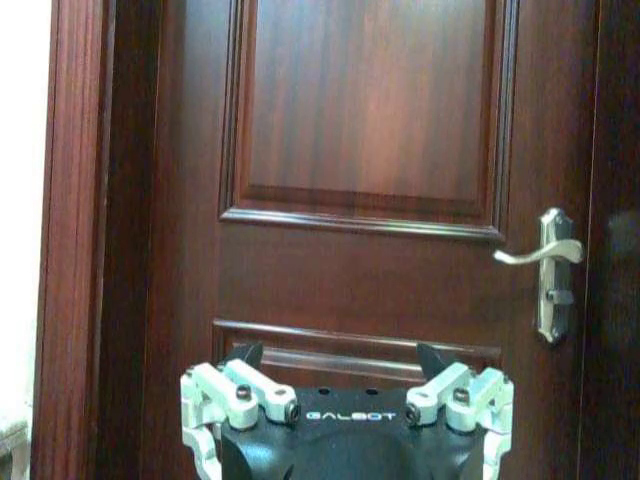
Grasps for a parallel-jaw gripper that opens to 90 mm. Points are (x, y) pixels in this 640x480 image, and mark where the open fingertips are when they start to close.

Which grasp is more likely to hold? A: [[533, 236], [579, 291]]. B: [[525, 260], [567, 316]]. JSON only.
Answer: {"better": "A", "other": "too_narrow"}

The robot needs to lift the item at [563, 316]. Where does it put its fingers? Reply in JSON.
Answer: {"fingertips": [[537, 312], [564, 237]]}

